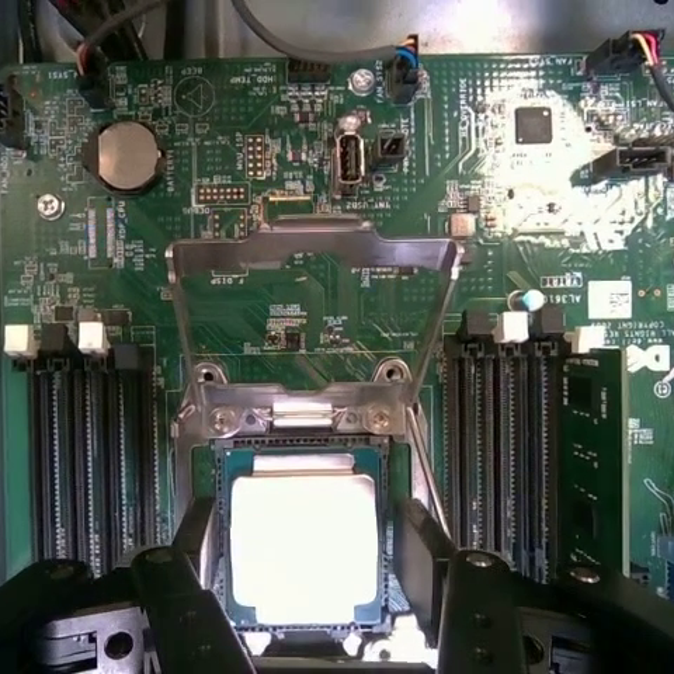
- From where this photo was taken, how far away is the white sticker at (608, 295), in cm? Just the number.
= 16.6
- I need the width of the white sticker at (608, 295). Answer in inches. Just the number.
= 0.5
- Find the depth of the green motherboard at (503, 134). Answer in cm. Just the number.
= 16.6
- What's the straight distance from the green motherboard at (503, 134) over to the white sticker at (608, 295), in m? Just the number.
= 0.058
